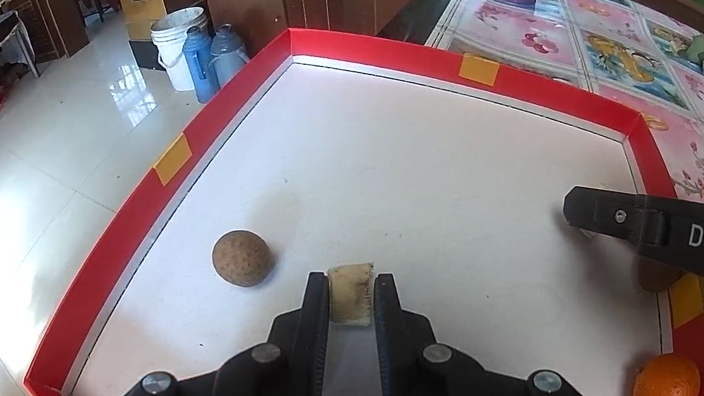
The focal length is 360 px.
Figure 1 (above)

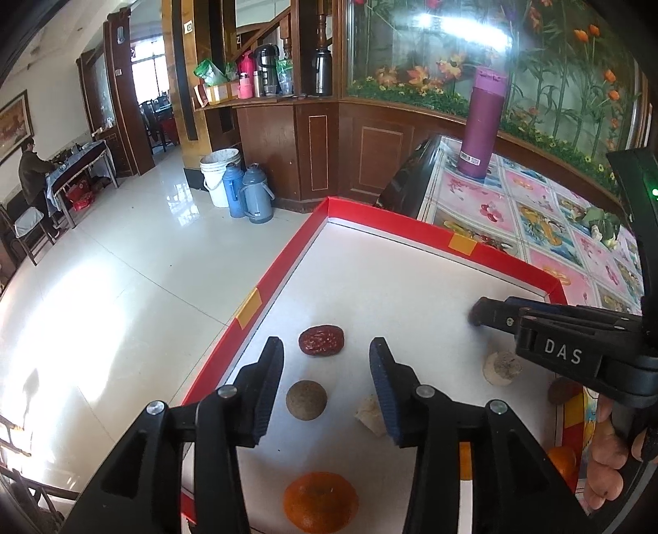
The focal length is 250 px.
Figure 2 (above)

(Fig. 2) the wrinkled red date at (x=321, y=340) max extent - 29mm
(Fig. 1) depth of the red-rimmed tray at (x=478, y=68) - 216mm
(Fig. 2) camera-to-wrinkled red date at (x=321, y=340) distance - 150mm
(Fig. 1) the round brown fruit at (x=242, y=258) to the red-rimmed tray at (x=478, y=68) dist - 182mm
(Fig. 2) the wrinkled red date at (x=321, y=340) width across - 20mm
